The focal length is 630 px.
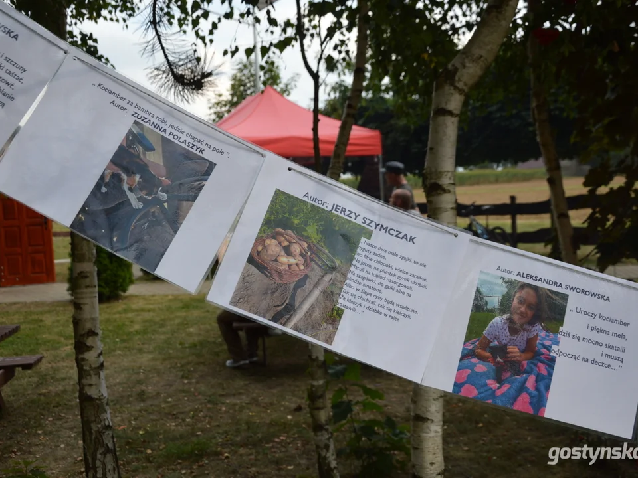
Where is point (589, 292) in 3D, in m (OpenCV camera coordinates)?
(0.88, 0.17, 2.03)

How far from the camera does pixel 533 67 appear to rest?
155 inches

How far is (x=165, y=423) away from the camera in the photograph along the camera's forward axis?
4.63 metres

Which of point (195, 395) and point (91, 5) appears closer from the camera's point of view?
point (91, 5)

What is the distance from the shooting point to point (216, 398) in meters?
5.24

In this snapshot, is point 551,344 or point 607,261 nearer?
point 551,344

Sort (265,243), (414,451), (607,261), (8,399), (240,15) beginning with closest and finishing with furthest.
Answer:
(265,243), (414,451), (240,15), (607,261), (8,399)

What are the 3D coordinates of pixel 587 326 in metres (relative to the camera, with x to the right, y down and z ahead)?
(0.87, 0.29, 2.02)

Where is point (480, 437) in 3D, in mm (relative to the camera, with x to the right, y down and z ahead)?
(1124, 1384, 4365)

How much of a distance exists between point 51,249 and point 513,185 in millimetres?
27482

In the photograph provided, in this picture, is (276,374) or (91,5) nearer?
(91,5)

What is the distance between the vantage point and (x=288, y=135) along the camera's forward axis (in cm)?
814

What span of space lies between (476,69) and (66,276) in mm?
11657

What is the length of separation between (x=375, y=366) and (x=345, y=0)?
1.68 metres

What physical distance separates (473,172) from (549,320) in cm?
3692

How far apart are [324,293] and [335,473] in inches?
62.4

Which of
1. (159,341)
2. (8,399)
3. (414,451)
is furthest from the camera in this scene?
(159,341)

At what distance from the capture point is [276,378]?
19.2ft

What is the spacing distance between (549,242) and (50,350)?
17.5 ft

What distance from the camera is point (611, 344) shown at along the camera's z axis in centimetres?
202

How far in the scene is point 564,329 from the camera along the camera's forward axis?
203cm

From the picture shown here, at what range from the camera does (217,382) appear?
18.7ft

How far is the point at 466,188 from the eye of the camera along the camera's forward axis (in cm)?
3430
